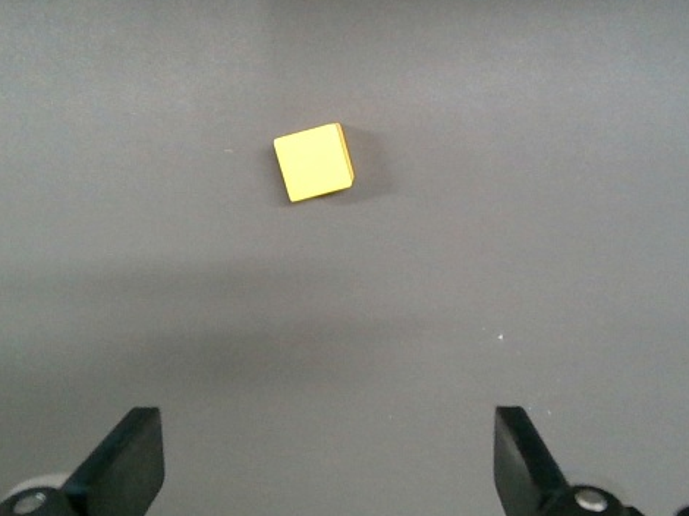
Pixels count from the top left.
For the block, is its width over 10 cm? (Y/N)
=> N
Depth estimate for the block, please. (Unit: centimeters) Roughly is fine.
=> 43 cm, roughly.
